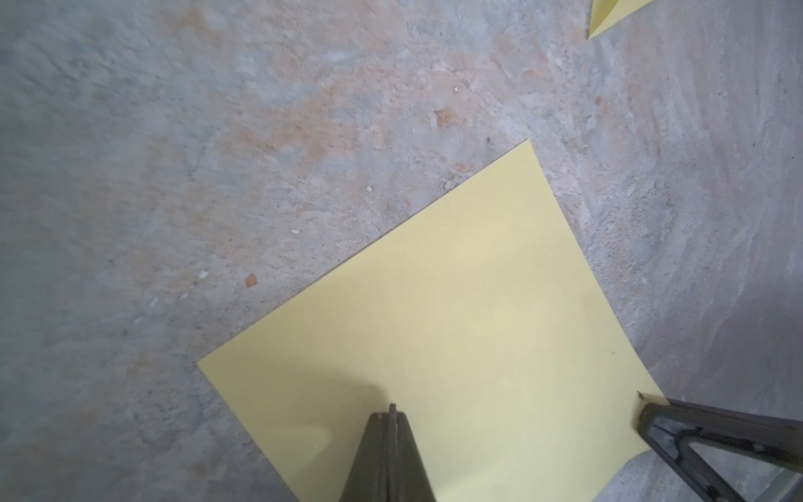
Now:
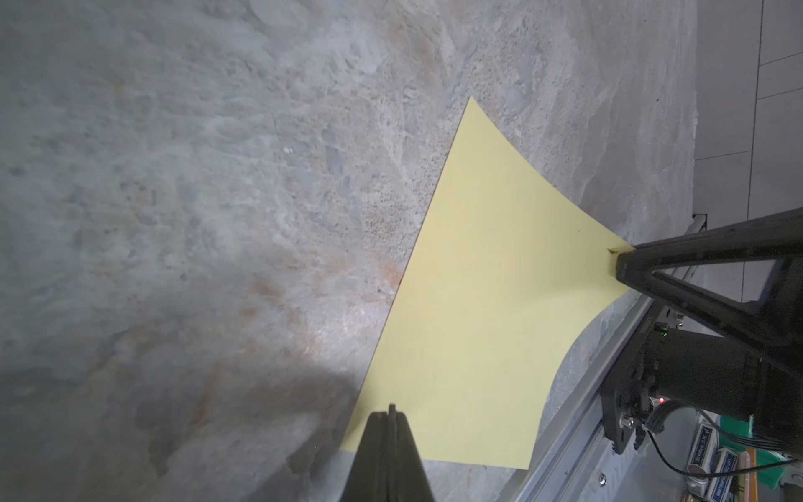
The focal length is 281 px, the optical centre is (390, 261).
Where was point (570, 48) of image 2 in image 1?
[702, 197]
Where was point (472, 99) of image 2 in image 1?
[602, 255]
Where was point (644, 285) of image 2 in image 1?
moved
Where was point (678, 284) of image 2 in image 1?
moved
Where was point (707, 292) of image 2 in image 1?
moved
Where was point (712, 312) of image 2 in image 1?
moved
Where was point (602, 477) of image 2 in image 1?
out of view
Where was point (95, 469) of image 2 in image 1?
out of view
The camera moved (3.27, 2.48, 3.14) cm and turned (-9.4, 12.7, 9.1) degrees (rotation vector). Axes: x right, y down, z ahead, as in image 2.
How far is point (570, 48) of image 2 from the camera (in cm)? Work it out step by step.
Same point in image 1: (702, 197)
Lens distortion: small, but non-square pixels can throw off triangulation
Estimated depth ≈ 16.7 cm
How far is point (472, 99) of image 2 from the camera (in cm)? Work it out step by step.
Same point in image 1: (602, 255)
Lens distortion: small, but non-square pixels can throw off triangulation
Estimated depth ≈ 12.0 cm
